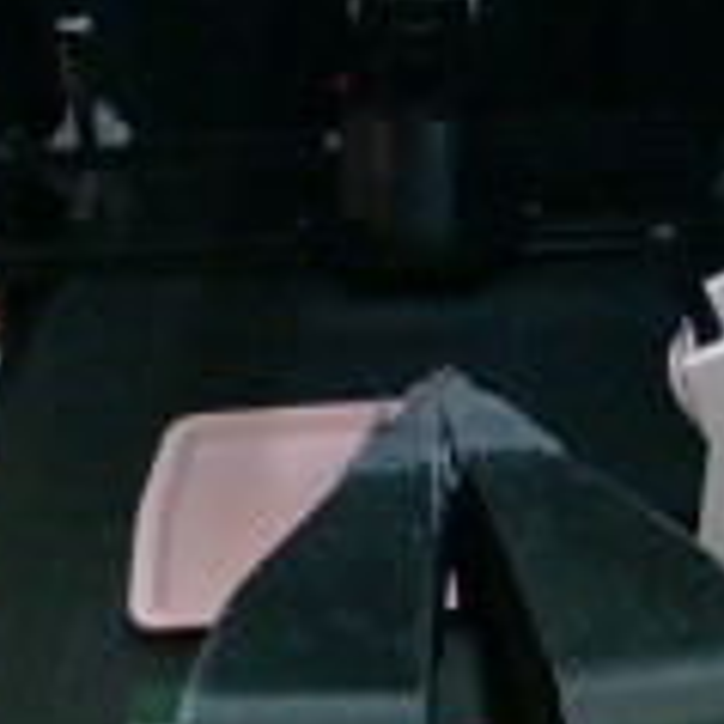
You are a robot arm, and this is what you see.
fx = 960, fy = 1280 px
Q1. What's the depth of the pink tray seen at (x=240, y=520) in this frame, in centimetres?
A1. roughly 59.4 cm

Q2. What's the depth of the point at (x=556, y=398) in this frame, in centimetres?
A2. roughly 66.5 cm

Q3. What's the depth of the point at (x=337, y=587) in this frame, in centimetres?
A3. roughly 8.9 cm

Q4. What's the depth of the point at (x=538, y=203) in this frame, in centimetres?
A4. roughly 83.8 cm

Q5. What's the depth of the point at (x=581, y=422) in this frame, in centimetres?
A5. roughly 64.1 cm

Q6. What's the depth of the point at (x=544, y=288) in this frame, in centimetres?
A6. roughly 77.2 cm

